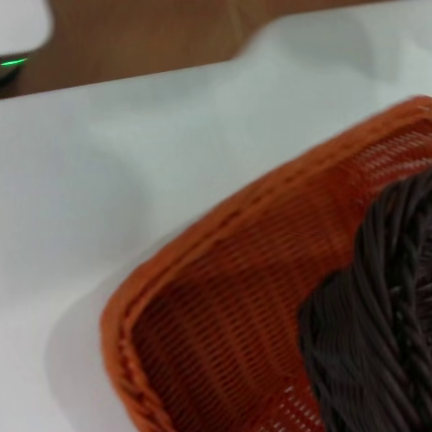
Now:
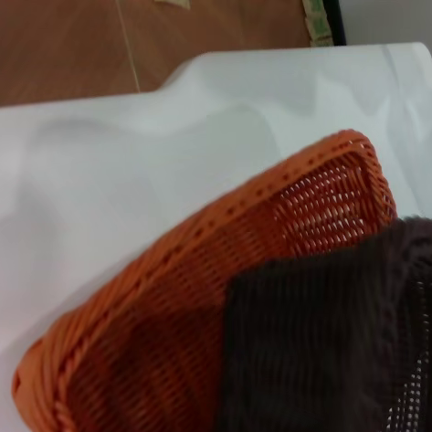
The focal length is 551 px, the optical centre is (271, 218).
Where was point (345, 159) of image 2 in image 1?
[416, 126]
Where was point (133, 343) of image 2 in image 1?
[206, 294]
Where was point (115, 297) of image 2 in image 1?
[176, 255]
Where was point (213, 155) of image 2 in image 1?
[288, 120]
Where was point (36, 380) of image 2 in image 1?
[106, 322]
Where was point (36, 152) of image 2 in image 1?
[122, 120]
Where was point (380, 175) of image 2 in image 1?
out of view
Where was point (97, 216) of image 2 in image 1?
[176, 178]
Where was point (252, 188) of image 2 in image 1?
[313, 158]
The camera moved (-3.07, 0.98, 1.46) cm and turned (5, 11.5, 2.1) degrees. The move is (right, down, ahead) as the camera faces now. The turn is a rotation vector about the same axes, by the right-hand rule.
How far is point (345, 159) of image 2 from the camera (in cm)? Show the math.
Match in image 1: (416, 126)
Lens distortion: small
Corrected for the turn = (416, 126) rotated by (-5, -11.5, -2.1) degrees = (299, 174)
Disparity in x = 299 − 345 = -46 px
Pixels from centre = 299 − 271 = 28 px
Depth = (focal length × move right − pixels from centre × move ahead) / disparity = (551 × (-3.07) − 28 × 1.46) / (-46) = (-1691.57 − 40.88) / (-46) = -1732.45 / (-46) = 37.7 cm
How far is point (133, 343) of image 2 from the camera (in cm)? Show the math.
Match in image 1: (206, 294)
Lens distortion: small
Corrected for the turn = (206, 294) rotated by (-5, -11.5, -2.1) degrees = (91, 353)
Disparity in x = 91 − 133 = -42 px
Pixels from centre = 91 − 271 = -180 px
Depth = (focal length × move right − pixels from centre × move ahead) / disparity = (551 × (-3.07) − (-180) × 1.46) / (-42) = (-1691.57 − (-262.8)) / (-42) = -1428.77 / (-42) = 34.0 cm
